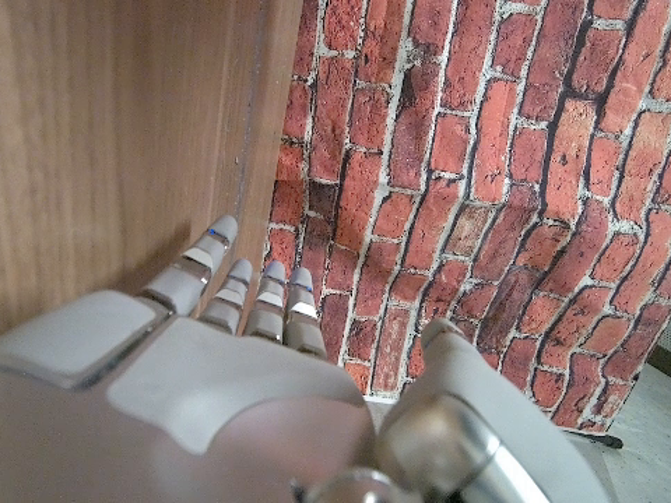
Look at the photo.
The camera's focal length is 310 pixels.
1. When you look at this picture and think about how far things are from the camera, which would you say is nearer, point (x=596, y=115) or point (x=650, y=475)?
point (x=596, y=115)
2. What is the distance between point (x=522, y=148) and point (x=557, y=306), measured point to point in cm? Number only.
30.5
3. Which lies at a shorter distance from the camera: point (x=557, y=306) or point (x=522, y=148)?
point (x=522, y=148)
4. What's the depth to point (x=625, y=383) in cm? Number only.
71.7
